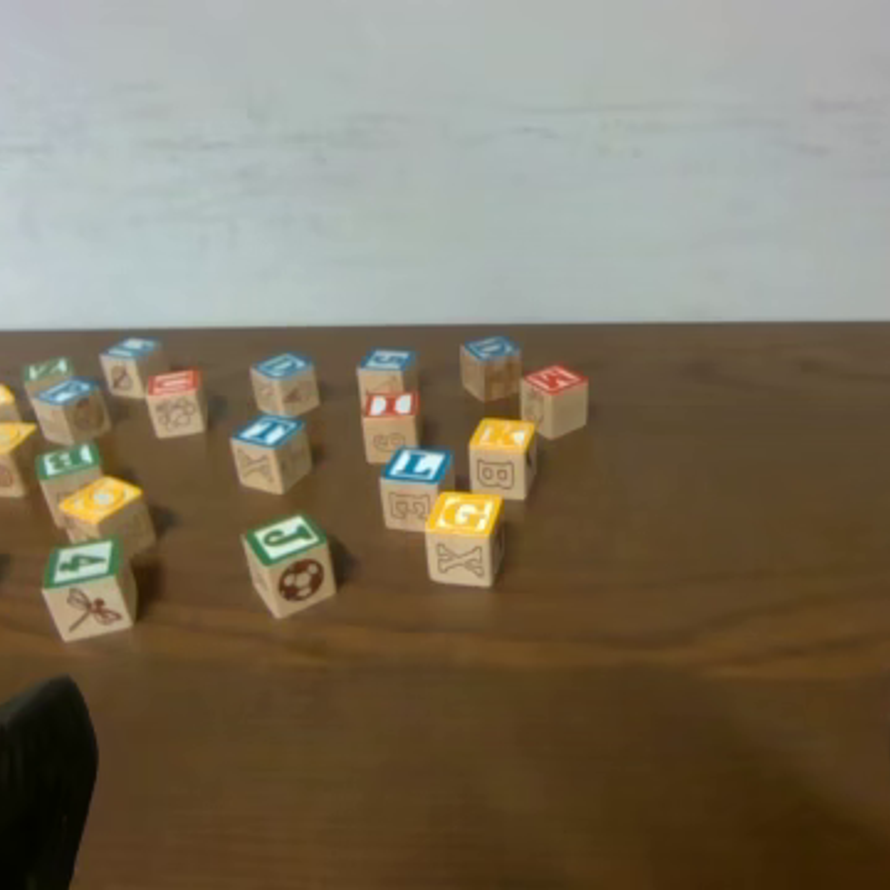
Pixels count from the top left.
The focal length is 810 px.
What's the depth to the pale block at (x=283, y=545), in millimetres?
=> Measured from the camera, the pale block at (x=283, y=545) is 346 millimetres away.
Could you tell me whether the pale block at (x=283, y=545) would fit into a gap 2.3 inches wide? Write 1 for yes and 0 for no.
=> 1
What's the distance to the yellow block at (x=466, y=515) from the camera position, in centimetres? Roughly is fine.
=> The distance from the camera to the yellow block at (x=466, y=515) is 36 centimetres.
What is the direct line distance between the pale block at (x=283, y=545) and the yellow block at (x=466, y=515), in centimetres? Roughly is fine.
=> The real-world distance between the pale block at (x=283, y=545) and the yellow block at (x=466, y=515) is approximately 8 centimetres.
